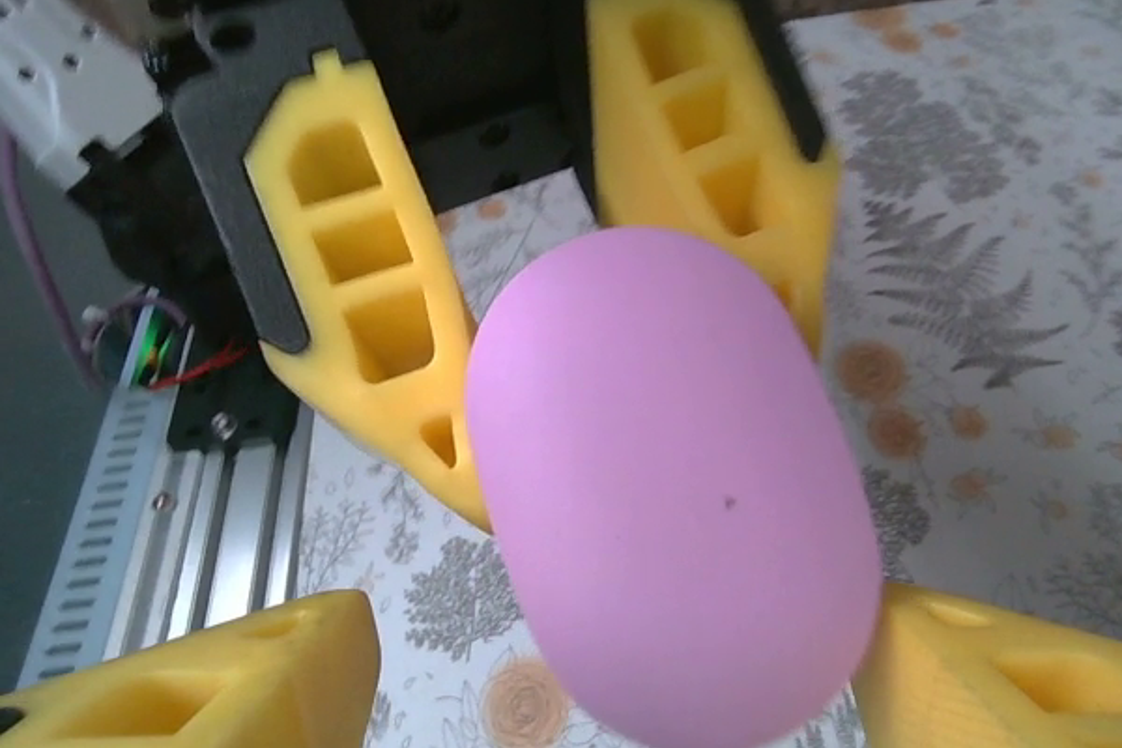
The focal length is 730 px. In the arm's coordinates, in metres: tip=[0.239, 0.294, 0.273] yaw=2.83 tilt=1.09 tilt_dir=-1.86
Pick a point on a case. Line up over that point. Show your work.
Case: at (674, 494)
Going straight down, the gripper lands at: (613, 621)
Error right in the picture ≈ 0.008 m
Error up in the picture ≈ 0.005 m
Picture right, in the arm's axes = (cos(yaw), sin(yaw)) = (cos(2.83), sin(2.83)) = (-0.952, 0.307)
Picture up, in the arm's axes = (-sin(yaw), cos(yaw)) = (-0.307, -0.952)
Move = error right × picture right + error up × picture up = 0.008 × (-0.952, 0.307) + 0.005 × (-0.307, -0.952) = (-0.009, -0.002) m
Goal = tip + move = (0.239, 0.294) + (-0.009, -0.002) = (0.230, 0.292) m
Distance to move = √((-0.009)² + (-0.002)²) = 0.009 m
Lined up to begin with (within 0.02 m)? 0.009 < 0.02, so yes
